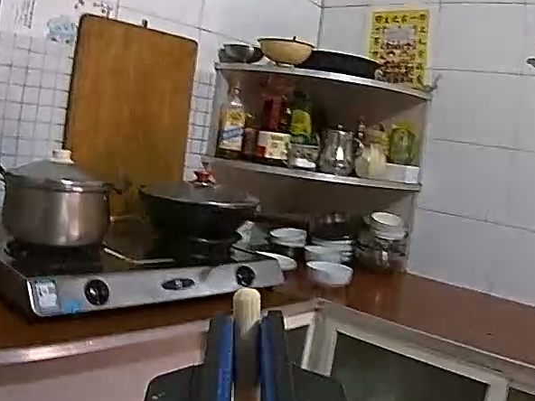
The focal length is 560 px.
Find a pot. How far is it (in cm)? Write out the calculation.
Location: (56, 206)
Opposite edges: (45, 160), (65, 248)
Apparent span = sqrt((65 - 45)^2 + (248 - 160)^2) = 90 px
Actual span ≈ 19.2 cm
Distance from the camera = focal length * actual span / apparent span = 560 * 19.2 / 90 = 119.5 cm
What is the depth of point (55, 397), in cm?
99.3
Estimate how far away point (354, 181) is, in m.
1.769
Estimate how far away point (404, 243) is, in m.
1.918
